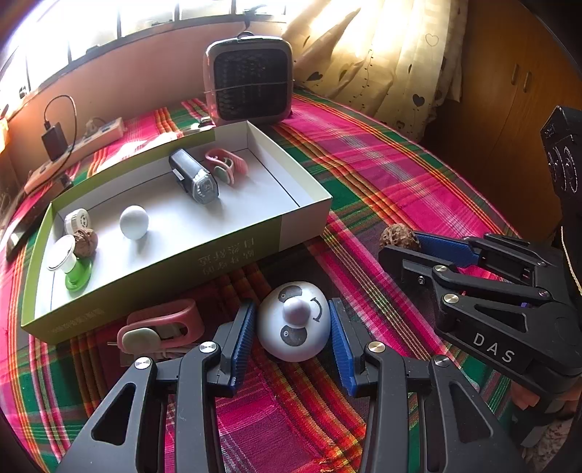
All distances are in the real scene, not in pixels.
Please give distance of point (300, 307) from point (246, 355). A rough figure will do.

around 34 millimeters

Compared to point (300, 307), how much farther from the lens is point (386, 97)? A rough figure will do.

around 441 millimeters

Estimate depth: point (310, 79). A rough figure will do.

around 462 millimeters

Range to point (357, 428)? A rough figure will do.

around 87 millimeters

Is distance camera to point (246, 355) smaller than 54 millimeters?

no

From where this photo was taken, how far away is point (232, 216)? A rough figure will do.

around 169 millimeters

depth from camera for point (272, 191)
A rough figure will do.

around 189 millimeters

